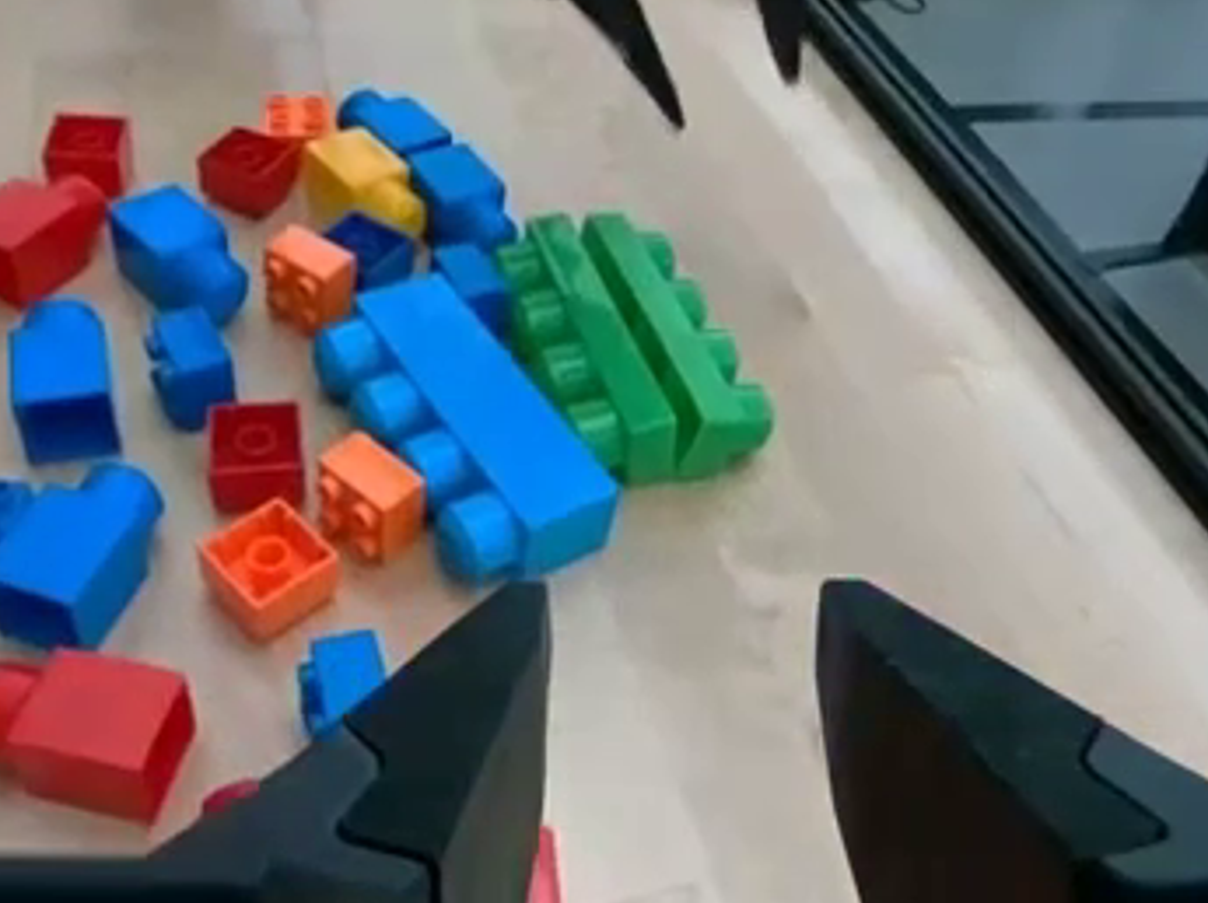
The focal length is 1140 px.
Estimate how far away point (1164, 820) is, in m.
0.062
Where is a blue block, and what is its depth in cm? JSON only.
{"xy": [439, 390], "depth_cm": 40.7}
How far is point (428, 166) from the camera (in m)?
0.497
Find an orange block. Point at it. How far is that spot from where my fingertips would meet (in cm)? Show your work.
Where the fingertips would meet: pixel (683, 619), depth ≈ 10.9 cm
Orange block: pixel (267, 558), depth ≈ 36.8 cm
Ahead = object depth - fingertip depth = 36.8 - 10.9 = 25.9 cm
Right of the fingertips ≈ -10.9 cm
Down from the fingertips ≈ 2.4 cm
Straight-line distance = √(ahead² + right² + down²) = √(25.9² + (-10.9)² + 2.4²) = 28.2 cm
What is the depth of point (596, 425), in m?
0.413
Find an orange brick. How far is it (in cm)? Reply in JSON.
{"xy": [306, 264], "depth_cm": 44.1}
